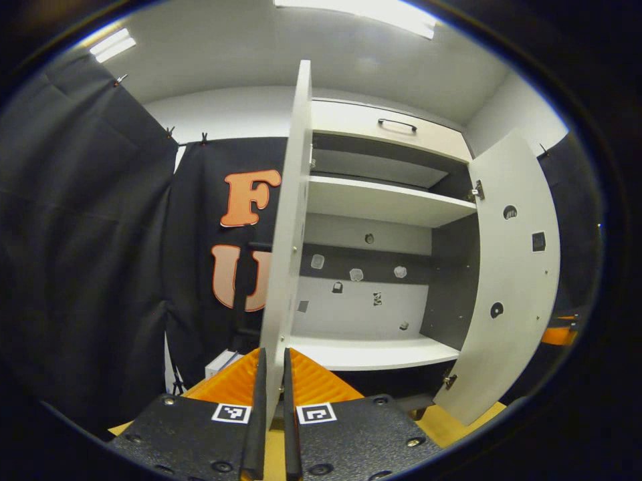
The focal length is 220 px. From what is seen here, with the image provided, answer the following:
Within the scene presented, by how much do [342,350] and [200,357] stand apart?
2.501 feet

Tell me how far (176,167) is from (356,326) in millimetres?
1192

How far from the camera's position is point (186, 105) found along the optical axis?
122.5cm

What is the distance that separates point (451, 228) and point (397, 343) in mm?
443

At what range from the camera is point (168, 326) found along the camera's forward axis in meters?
0.718

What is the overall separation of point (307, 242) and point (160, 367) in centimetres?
93.7

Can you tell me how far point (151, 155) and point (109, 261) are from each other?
1.887 feet

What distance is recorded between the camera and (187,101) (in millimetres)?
1235

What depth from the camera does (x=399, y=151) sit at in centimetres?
49.3

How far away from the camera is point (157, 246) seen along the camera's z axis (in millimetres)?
744

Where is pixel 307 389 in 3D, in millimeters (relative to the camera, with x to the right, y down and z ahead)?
(-2, 76, 75)

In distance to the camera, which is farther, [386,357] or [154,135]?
[154,135]

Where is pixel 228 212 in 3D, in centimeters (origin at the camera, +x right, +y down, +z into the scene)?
(-39.5, -14.2, 85.3)

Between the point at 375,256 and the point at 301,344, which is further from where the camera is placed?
the point at 375,256

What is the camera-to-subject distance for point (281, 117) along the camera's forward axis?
1237 mm

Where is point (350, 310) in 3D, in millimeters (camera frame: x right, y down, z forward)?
(110, 274, 705)

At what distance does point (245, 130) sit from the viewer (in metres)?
1.191

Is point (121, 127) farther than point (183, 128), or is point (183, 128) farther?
point (183, 128)

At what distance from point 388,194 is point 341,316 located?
0.487m

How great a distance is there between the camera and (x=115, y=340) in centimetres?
40.3

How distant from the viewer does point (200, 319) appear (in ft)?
2.641

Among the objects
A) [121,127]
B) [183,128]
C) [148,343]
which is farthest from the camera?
[183,128]

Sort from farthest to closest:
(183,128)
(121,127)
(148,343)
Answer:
(183,128) > (148,343) > (121,127)
